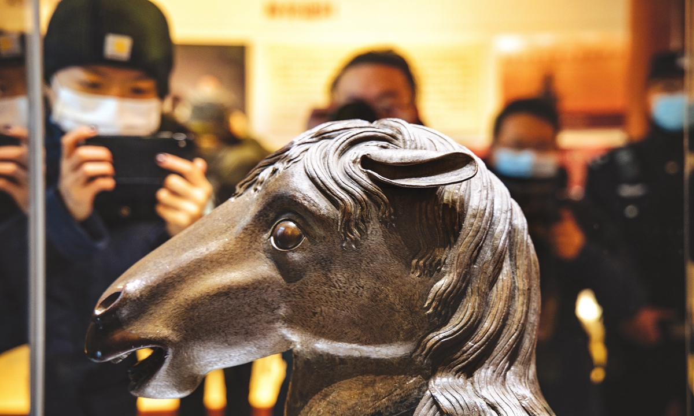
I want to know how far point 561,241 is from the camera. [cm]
Somewhere near 122.1 centimeters.
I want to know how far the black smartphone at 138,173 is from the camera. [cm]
Somewhere near 110.2 centimeters.
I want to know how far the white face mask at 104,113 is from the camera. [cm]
Somewhere near 110.5 centimeters.
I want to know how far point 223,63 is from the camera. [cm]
Somewhere near 118.1 centimeters.
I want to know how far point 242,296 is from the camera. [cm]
Somewhere near 83.8 centimeters.
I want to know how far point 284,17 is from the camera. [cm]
Somewhere near 120.7 centimeters.
